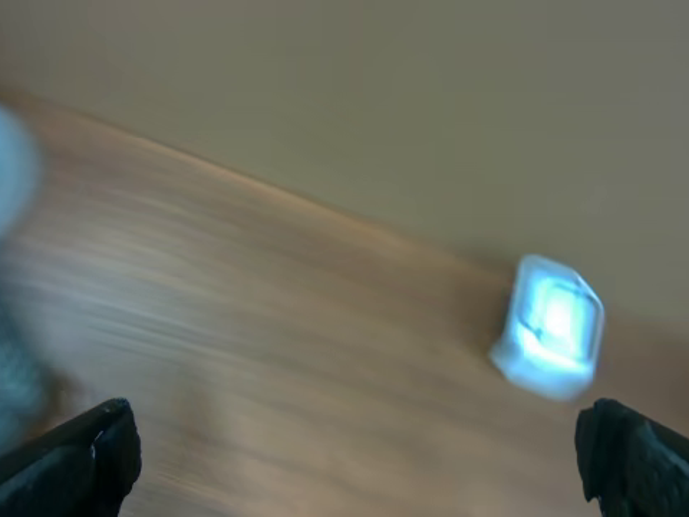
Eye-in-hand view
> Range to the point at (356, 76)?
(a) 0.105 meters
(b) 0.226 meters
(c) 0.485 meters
c
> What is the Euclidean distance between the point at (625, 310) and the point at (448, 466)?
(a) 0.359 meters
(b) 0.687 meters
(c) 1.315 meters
a
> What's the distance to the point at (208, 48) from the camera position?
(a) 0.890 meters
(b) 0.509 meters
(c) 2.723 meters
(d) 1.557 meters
b
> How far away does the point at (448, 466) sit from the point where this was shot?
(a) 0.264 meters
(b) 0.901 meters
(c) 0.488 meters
c
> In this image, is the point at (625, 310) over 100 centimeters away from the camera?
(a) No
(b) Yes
a
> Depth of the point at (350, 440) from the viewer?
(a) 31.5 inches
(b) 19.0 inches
b
